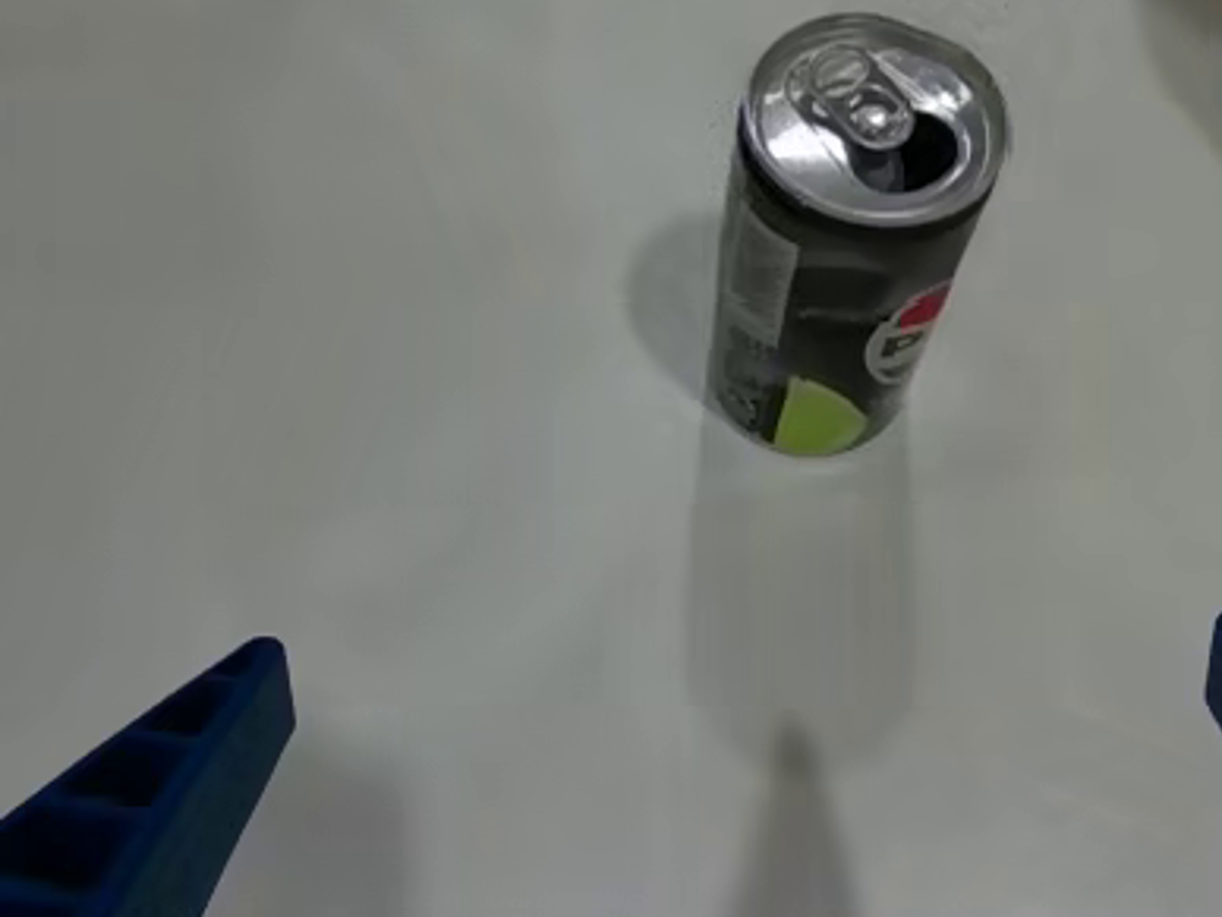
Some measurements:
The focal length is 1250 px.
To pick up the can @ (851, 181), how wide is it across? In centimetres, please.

roughly 4.7 centimetres

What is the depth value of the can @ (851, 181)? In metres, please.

roughly 0.227 metres

